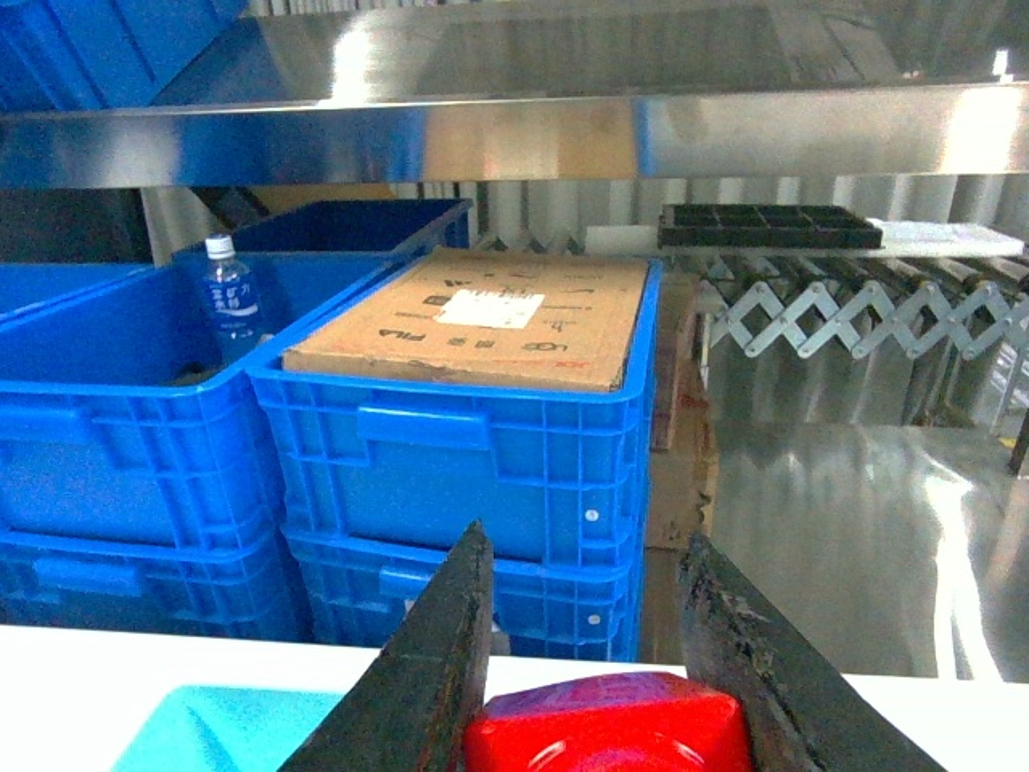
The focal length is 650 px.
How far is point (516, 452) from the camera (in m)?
0.49
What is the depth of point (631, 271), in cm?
76.8
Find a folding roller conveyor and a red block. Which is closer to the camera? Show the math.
Folding roller conveyor: pixel (870, 293), depth ≈ 127.9 cm
Red block: pixel (603, 724), depth ≈ 7.2 cm
Comparison: 7.2 < 127.9
Closer: red block
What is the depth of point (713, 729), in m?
0.08
